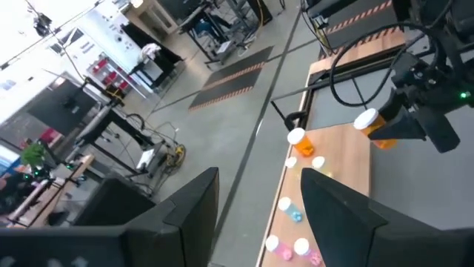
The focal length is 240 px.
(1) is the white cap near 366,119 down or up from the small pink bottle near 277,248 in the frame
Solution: up
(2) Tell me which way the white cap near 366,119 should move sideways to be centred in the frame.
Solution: left
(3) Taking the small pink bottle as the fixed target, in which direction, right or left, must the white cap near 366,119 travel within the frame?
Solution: left
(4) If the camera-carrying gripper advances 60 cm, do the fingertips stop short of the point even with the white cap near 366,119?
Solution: no
